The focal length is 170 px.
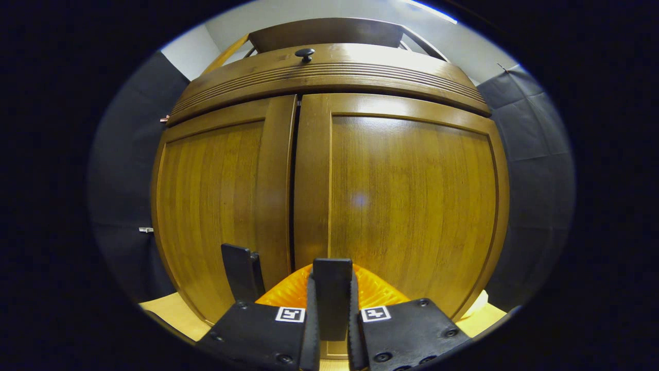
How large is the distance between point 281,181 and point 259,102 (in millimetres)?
116

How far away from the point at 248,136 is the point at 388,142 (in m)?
0.147

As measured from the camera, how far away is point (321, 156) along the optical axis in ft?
0.484

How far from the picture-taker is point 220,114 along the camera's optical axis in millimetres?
161

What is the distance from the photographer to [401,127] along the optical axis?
14.5 centimetres

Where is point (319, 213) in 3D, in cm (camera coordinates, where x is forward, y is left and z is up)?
(14.4, 0.9, -2.4)

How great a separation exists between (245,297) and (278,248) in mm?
71

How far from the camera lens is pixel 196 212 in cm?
15.7

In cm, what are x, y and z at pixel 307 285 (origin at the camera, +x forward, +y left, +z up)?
(9.7, 1.6, -7.6)

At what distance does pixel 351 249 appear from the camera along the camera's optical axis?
142 mm

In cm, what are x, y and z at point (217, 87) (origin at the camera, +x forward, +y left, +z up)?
(16.7, 18.1, 18.4)

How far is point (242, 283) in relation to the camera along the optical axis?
113 millimetres

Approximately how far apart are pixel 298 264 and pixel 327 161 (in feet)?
0.373

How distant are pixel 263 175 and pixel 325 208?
71mm

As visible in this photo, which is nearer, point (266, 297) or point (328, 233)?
point (266, 297)

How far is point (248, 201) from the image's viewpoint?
0.154 m

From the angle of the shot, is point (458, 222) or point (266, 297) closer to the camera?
point (266, 297)

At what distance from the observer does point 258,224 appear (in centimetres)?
15.1

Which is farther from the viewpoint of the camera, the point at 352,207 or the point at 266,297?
the point at 352,207

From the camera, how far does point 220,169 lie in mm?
158

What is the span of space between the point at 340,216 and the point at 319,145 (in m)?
0.077
